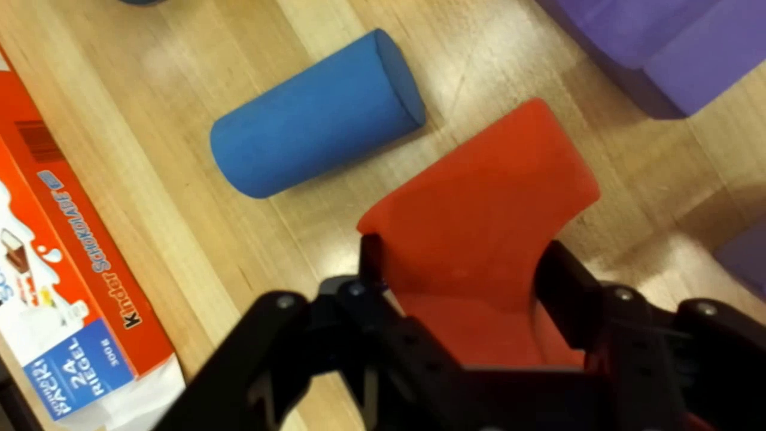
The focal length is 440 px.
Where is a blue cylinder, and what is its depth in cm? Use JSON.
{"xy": [317, 114], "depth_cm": 15.4}
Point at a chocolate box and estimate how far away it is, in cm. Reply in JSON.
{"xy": [78, 258], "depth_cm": 21.9}
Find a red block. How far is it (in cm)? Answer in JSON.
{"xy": [491, 173], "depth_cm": 14.6}
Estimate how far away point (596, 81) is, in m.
0.157
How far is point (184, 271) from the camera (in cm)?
23.2
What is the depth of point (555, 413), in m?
0.083
